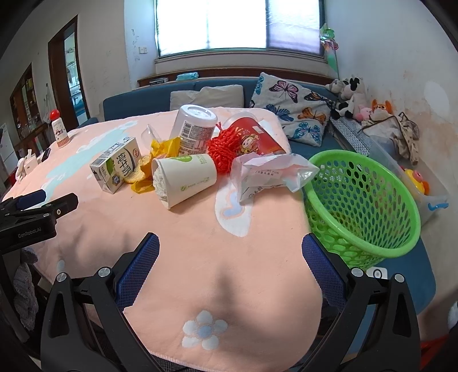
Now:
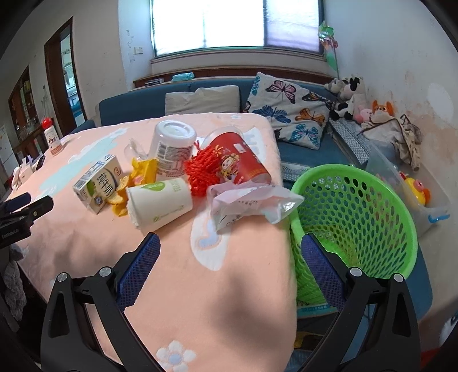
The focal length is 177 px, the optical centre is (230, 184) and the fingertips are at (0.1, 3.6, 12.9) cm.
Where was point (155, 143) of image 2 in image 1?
[178, 124]
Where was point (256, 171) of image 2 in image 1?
[274, 148]
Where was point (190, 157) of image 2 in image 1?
[211, 137]
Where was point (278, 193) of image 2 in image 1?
[298, 162]
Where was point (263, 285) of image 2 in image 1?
[288, 248]
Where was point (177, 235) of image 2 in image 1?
[201, 207]
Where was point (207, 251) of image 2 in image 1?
[232, 220]
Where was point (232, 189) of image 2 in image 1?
[259, 157]
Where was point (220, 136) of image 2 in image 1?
[238, 120]
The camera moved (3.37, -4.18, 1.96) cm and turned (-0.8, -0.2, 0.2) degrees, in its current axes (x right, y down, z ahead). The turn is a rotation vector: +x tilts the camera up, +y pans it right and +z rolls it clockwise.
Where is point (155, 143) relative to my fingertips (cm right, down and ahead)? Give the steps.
Same point in image 1: (178, 124)
Lens distortion: too large to triangulate
Depth ≈ 25.7 cm
Right of the camera ≈ -12.0 cm
Down from the camera ≈ -6.6 cm
Offset = (right, down, depth) - fingertips = (-12.0, -6.6, 25.7) - (0.1, 3.6, 12.9) = (-12.1, -10.2, 12.8) cm
Would closing now pinch that exact spot? no
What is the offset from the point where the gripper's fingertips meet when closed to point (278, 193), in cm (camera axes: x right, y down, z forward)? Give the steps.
Same point in image 1: (298, 162)
Lens distortion: small
Corrected for the turn = (298, 162) rotated by (0.8, 0.2, -0.2) degrees = (299, 159)
Disparity in y = 159 - 193 = -34 px
Pixels from centre = 159 - 184 = -25 px
Depth = (focal length · move down - pixels from centre · move ahead) / disparity = (177 · (-4.18) - (-25) · 1.96) / (-34) = (-739.86 - (-49)) / (-34) = -690.86 / (-34) = 20.3 cm
Right of the camera = (x - centre x) · depth / focal length = (278 - 230) · 20.3 / 177 = 5.5 cm
Down from the camera = (y - centre y) · depth / focal length = (193 - 184) · 20.3 / 177 = 1.0 cm
Offset = (right, down, depth) - fingertips = (5.5, 1.0, 20.3) - (0.1, 3.6, 12.9) = (5.4, -2.6, 7.4) cm
Would closing now pinch that exact spot? no
